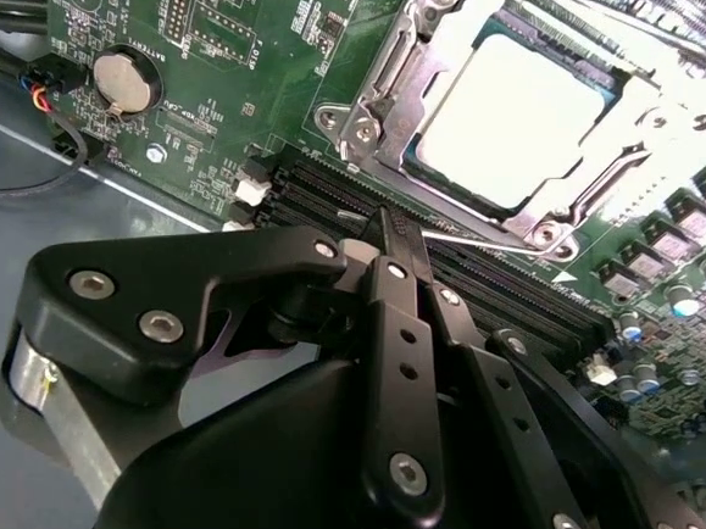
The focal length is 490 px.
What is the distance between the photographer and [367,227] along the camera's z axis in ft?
0.53

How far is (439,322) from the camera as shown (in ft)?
0.39

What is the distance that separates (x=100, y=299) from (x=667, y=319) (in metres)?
0.19

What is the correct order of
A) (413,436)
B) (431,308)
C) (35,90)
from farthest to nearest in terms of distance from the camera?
(35,90) → (431,308) → (413,436)

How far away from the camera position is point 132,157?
0.616 ft

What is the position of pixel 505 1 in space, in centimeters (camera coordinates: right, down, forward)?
(3.9, -6.8, 12.5)

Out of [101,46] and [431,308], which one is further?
[101,46]

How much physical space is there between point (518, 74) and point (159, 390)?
0.390ft

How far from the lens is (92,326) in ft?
0.22

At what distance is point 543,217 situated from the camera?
0.16 meters

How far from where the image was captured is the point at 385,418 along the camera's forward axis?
2.85 inches

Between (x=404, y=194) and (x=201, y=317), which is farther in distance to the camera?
(x=404, y=194)

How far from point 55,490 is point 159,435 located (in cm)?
7.3

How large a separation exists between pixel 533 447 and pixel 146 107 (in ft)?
0.52

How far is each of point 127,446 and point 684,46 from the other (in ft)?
0.51

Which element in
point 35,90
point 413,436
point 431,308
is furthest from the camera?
point 35,90

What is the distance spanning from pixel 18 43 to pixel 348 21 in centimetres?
13.3

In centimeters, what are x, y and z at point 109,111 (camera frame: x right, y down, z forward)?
(-8.6, -5.4, 17.0)

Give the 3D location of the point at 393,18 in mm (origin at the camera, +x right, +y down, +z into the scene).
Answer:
(11, -70, 138)

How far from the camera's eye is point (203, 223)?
19.5cm

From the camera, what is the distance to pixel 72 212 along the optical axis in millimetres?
173

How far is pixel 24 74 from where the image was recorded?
0.15 m

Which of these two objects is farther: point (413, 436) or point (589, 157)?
point (589, 157)
